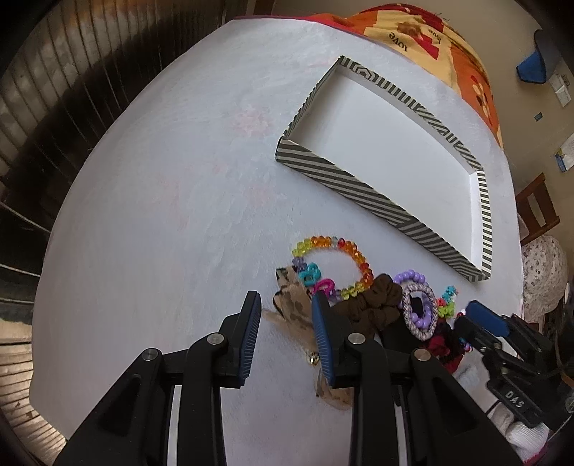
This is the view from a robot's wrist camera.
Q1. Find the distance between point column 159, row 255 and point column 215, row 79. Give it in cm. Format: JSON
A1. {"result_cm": 22.6}

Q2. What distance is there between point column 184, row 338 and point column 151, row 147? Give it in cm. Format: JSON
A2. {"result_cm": 18.1}

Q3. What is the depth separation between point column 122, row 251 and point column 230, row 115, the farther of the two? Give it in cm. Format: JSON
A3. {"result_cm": 5.8}

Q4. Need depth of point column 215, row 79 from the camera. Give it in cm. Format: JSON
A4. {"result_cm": 21.7}

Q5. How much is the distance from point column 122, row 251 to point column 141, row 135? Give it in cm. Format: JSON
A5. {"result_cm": 12.4}

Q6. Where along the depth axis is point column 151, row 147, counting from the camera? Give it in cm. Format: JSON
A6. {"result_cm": 17.6}

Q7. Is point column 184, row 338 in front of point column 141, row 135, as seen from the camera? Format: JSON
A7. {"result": true}

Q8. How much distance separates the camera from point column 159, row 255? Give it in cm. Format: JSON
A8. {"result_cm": 15.8}

